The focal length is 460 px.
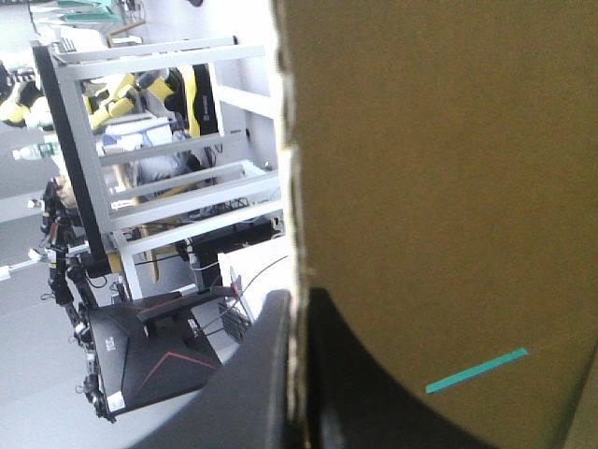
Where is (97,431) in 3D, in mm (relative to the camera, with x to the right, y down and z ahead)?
(-1149, 1339, 2712)

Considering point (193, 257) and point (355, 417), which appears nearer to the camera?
point (355, 417)

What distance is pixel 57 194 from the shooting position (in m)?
2.293

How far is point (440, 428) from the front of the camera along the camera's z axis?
62 mm

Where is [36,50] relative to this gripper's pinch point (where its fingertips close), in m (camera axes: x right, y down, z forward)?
(-0.804, -0.501, 1.329)

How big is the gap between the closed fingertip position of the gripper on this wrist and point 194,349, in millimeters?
1614

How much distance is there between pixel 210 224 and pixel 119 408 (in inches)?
33.08

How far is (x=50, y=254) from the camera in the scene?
183.0 cm

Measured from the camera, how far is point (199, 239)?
89.85 inches

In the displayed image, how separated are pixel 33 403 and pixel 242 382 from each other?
136.55 inches

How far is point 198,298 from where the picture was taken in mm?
1815

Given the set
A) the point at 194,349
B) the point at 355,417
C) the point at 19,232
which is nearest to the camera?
the point at 355,417

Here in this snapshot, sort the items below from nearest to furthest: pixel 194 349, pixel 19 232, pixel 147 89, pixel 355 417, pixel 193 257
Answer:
1. pixel 355 417
2. pixel 194 349
3. pixel 193 257
4. pixel 147 89
5. pixel 19 232

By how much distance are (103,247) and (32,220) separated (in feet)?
11.454

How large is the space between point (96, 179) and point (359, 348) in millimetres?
1828

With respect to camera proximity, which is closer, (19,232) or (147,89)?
(147,89)

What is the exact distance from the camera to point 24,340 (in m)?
3.331

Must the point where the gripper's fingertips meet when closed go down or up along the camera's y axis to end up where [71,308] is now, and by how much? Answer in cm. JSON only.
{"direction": "down", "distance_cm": 41.4}

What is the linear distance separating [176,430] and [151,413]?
10.224 feet

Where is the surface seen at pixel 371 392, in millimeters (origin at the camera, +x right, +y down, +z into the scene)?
(12, 30, 72)

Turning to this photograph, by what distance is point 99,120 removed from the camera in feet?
10.695

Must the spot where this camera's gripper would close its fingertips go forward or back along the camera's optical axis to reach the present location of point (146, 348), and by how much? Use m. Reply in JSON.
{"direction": "forward", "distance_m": 1.529}

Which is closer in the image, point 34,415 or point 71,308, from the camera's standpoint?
point 71,308

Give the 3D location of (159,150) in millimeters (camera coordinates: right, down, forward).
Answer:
(-851, -320, 2893)

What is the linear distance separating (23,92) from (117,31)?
6.458 feet

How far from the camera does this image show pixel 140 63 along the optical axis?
174.0 centimetres

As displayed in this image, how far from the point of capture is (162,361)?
5.193ft
